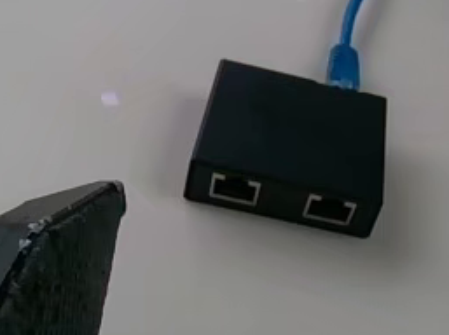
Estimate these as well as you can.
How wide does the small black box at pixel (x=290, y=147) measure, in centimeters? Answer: roughly 5.1 cm
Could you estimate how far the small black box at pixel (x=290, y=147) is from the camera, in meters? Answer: roughly 0.189 m
